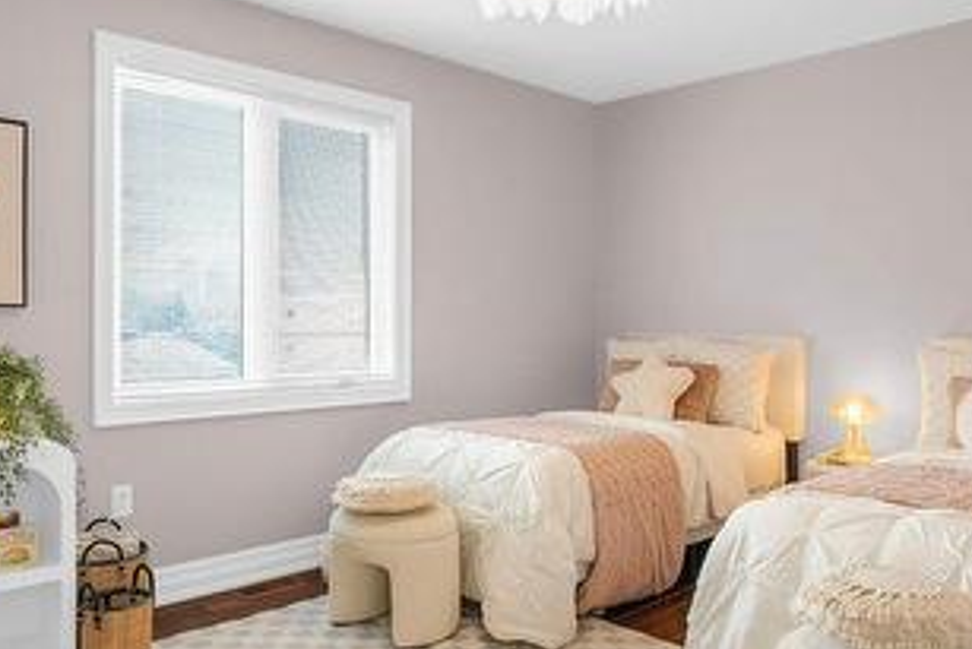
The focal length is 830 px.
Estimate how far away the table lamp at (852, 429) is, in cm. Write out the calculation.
Opposite edges: (857, 392), (845, 466)
Actual span ≈ 35.3 cm
Apparent span = √((857 - 845)² + (466 - 392)²) = 75 px
Distance from the camera = focal length · actual span / apparent span = 830 · 35.3 / 75 = 390.7 cm
